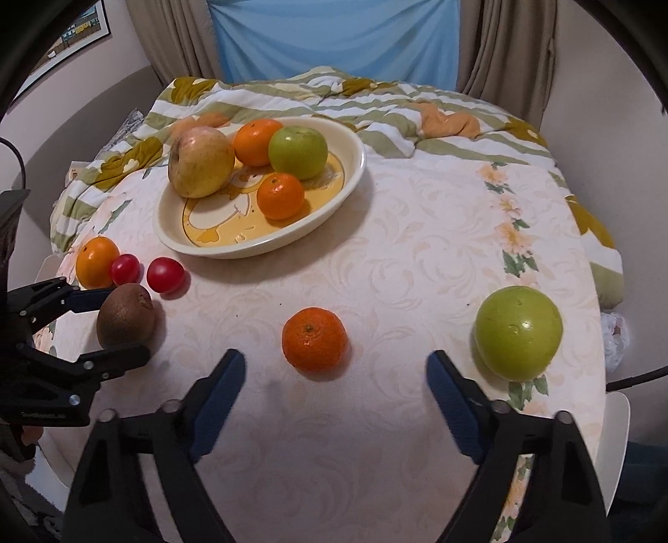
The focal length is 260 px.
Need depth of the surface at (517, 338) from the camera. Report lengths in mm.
101 millimetres

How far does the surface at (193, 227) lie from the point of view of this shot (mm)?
204 millimetres

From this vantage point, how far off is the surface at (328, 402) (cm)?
13 centimetres

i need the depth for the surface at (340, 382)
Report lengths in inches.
5 inches

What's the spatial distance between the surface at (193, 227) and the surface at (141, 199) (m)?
0.16 metres

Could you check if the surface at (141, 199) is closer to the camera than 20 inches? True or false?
true

